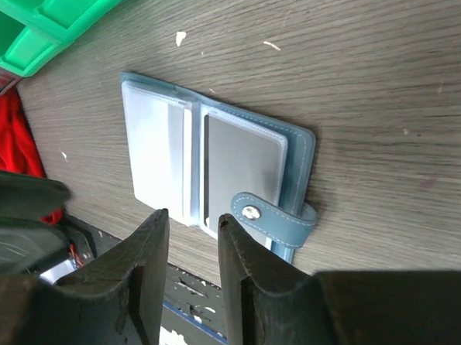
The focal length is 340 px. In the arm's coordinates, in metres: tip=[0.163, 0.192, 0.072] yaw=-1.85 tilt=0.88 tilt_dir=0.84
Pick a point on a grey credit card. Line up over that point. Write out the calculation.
Grey credit card: pixel (245, 149)
Spot straight below the gripper: (264, 178)
Gap right in the image ≈ -0.014 m
Gap up in the image ≈ 0.013 m
Image right, in the arm's axes = (cos(yaw), sin(yaw)) = (cos(-1.85), sin(-1.85)) = (-0.276, -0.961)
Image up, in the arm's axes = (-sin(yaw), cos(yaw)) = (0.961, -0.276)
Move = gap right × image right + gap up × image up = -0.014 × (-0.276, -0.961) + 0.013 × (0.961, -0.276) = (0.016, 0.010) m
New position = tip + move = (0.163, 0.192) + (0.016, 0.010) = (0.179, 0.202) m
Distance to move = √(0.016² + 0.010²) = 0.019 m
Lined up to begin with (within 0.02 m)? 0.019 < 0.02, so yes
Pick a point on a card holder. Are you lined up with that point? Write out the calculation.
Card holder: pixel (222, 158)
Spot straight below the gripper: (264, 178)
Gap right in the image ≈ -0.030 m
Gap up in the image ≈ 0.001 m
Image right, in the arm's axes = (cos(yaw), sin(yaw)) = (cos(-1.85), sin(-1.85)) = (-0.276, -0.961)
Image up, in the arm's axes = (-sin(yaw), cos(yaw)) = (0.961, -0.276)
Move = gap right × image right + gap up × image up = -0.030 × (-0.276, -0.961) + 0.001 × (0.961, -0.276) = (0.009, 0.029) m
New position = tip + move = (0.163, 0.192) + (0.009, 0.029) = (0.172, 0.221) m
Distance to move = √(0.009² + 0.029²) = 0.030 m
Lined up (within 0.02 m)? 0.030 ≥ 0.02, so no
